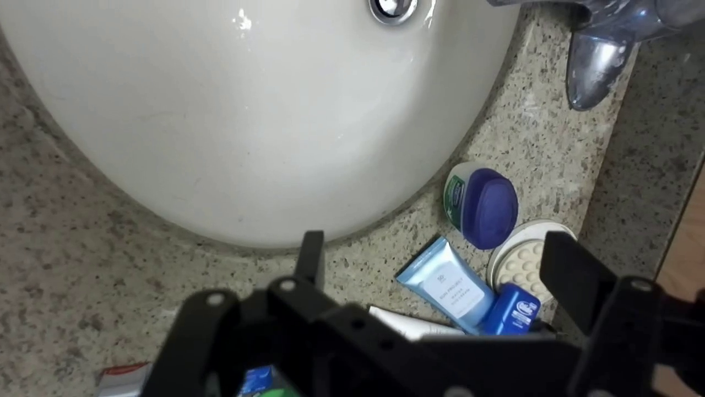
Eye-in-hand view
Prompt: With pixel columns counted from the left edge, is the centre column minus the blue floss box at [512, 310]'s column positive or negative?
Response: negative

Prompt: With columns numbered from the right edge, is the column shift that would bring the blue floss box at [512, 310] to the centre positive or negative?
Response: positive

